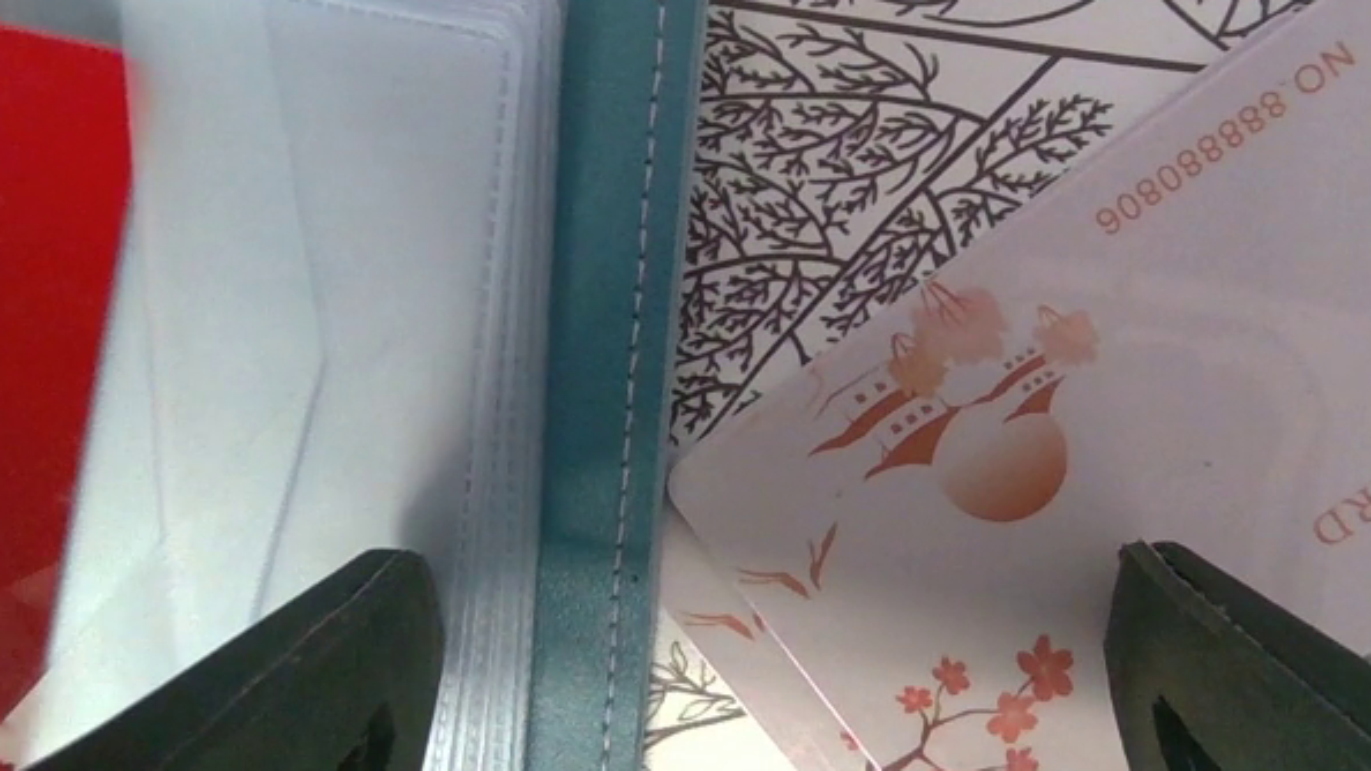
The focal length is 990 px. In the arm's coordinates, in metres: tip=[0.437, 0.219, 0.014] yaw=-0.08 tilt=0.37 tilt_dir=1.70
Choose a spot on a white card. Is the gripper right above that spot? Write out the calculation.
White card: pixel (1215, 312)
Where the gripper would land: (789, 577)
Error right in the picture ≈ 0.041 m
Error up in the picture ≈ 0.027 m
Picture right, in the arm's axes = (cos(yaw), sin(yaw)) = (cos(-0.08), sin(-0.08)) = (0.997, -0.080)
Picture up, in the arm's axes = (-sin(yaw), cos(yaw)) = (0.080, 0.997)
Move = error right * picture right + error up * picture up = 0.041 * (0.997, -0.080) + 0.027 * (0.080, 0.997) = (0.043, 0.024) m
Target = tip + move = (0.437, 0.219) + (0.043, 0.024) = (0.480, 0.243) m
Length of the move = sqrt(0.043^2 + 0.024^2) = 0.049 m
Lined up (within 0.02 m)? 0.049 >= 0.02, so no
